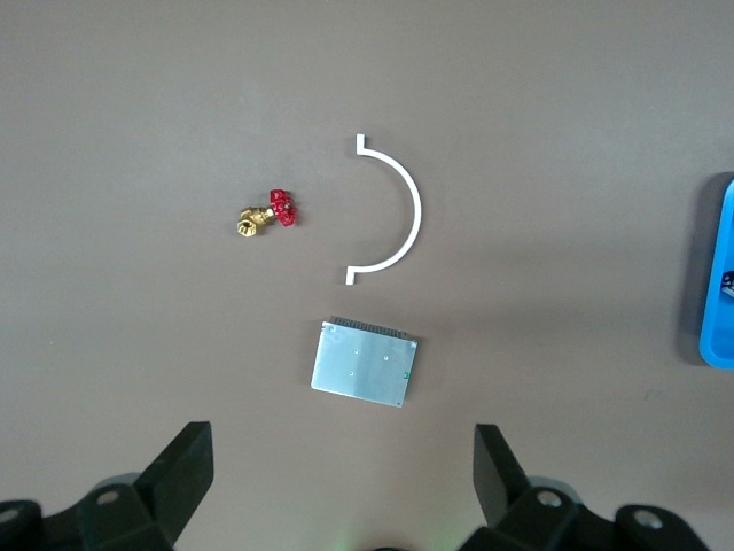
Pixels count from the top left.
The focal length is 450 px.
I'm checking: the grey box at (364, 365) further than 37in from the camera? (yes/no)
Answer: No.
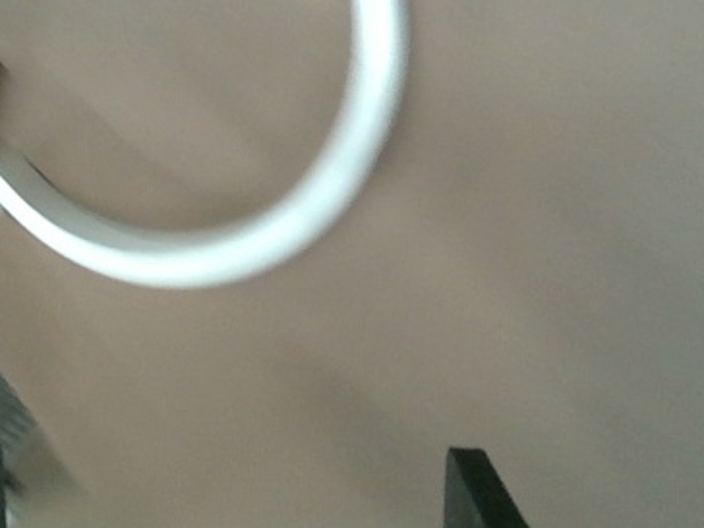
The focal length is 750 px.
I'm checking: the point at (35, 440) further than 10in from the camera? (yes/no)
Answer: Yes.
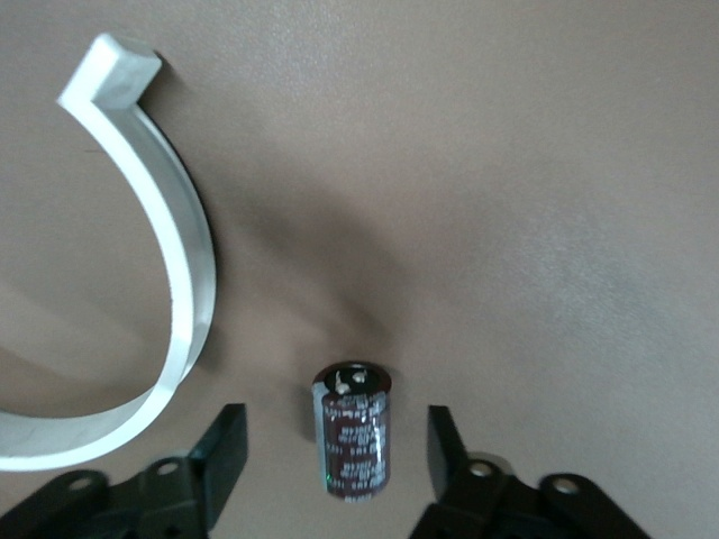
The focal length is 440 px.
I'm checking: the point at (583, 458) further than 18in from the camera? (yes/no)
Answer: No.
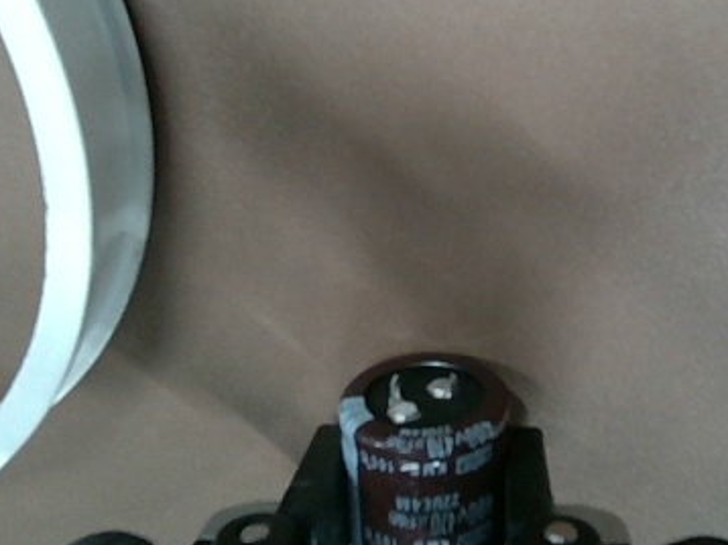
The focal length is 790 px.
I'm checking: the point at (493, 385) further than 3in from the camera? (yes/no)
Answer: Yes.
